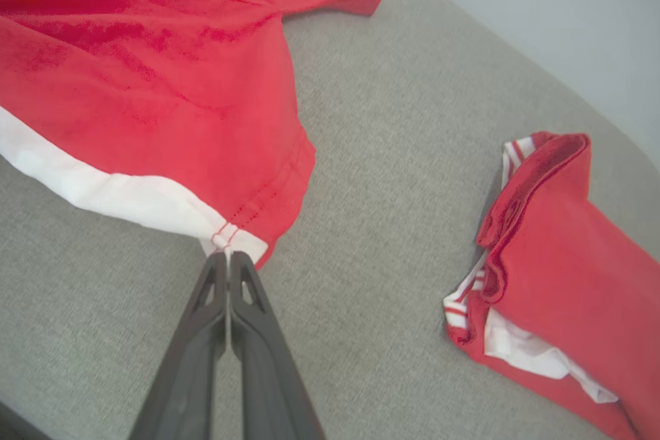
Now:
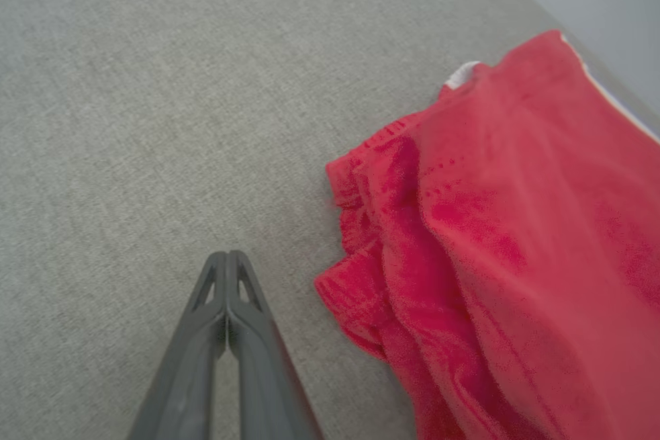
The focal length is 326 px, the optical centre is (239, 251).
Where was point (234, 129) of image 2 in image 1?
out of view
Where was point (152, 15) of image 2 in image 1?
out of view
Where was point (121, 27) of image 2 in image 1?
out of view
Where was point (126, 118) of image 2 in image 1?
out of view
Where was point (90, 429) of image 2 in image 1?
out of view
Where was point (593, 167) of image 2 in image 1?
out of view
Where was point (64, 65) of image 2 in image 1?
out of view
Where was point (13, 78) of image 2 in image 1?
out of view
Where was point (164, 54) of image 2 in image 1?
out of view
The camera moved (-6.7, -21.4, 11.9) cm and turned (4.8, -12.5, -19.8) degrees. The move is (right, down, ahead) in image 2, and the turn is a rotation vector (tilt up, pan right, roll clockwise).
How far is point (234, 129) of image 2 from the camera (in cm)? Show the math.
Same point in image 1: out of view, so can't triangulate
Depth ≈ 14.8 cm
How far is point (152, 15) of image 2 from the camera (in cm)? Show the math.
Same point in image 1: out of view, so can't triangulate
Depth ≈ 16.6 cm
